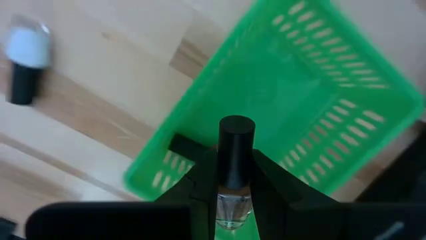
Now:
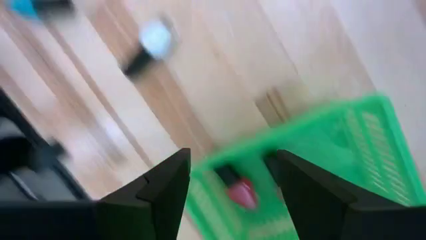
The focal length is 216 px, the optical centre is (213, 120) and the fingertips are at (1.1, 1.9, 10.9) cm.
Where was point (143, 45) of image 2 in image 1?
[14, 59]
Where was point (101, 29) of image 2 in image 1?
out of view
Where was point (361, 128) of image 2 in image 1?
[304, 35]
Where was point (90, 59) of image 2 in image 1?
out of view
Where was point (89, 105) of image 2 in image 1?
[6, 158]
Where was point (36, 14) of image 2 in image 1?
out of view
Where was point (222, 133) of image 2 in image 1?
[158, 115]
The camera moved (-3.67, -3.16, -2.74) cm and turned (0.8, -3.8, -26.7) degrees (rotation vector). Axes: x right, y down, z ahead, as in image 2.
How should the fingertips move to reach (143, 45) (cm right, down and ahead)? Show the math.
Match in image 1: (14, 59)
Lens distortion: small
Without the rotation = (14, 59) rotated by (-0.8, 3.8, 26.7) degrees = (84, -10)
Shift in x = 84 - 143 = -59 px
Pixels from centre = 84 - 213 = -129 px
Depth = (focal length · move right - pixels from centre · move ahead) / shift = (216 · (-3.67) - (-129) · (-2.74)) / (-59) = (-792.72 - 353.46) / (-59) = -1146.18 / (-59) = 19.4 cm
Right of the camera ≈ -6.4 cm
Down from the camera ≈ -6.9 cm
From the fingertips = (right, down, depth) - fingertips = (-6.4, -6.9, 19.4) - (1.1, 1.9, 10.9) = (-7.5, -8.8, 8.5) cm
Between the fingers? no
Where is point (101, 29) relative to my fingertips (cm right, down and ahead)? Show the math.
Match in image 1: out of view, so can't triangulate
Depth by eye ≈ 20.3 cm
Right of the camera ≈ -10.7 cm
Down from the camera ≈ -8.7 cm
From the fingertips = (right, down, depth) - fingertips = (-10.7, -8.7, 20.3) - (1.1, 1.9, 10.9) = (-11.8, -10.6, 9.4) cm
Between the fingers? no
